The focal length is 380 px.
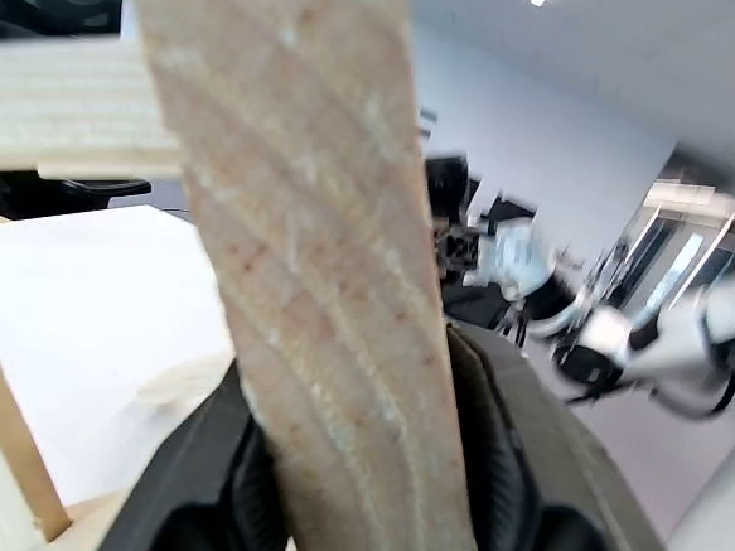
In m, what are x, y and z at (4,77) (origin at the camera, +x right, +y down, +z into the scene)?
(-0.065, -0.036, 0.071)

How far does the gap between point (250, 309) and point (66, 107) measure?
2.07 inches

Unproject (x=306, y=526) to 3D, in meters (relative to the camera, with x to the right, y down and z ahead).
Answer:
(-0.010, 0.041, 0.060)

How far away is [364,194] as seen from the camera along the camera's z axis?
2.19 inches

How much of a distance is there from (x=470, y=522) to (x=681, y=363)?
363mm

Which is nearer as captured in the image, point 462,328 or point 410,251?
point 410,251

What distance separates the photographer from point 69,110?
7.1 centimetres

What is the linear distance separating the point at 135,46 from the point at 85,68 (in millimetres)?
10

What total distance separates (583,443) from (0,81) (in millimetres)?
116

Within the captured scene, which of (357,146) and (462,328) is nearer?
(357,146)

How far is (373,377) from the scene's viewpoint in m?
0.057

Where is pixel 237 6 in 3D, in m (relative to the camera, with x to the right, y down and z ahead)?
(-0.017, -0.035, 0.052)

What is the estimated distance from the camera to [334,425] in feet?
0.188

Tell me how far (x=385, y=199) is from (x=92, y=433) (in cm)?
33.6

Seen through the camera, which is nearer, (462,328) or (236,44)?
(236,44)

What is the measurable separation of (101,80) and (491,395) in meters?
0.086

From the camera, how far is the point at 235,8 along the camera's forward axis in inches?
2.06

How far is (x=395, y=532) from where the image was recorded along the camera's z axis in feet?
0.194

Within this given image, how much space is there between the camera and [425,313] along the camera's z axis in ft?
0.184

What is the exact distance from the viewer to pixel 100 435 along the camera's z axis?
28.4 cm

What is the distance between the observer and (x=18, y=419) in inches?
4.50
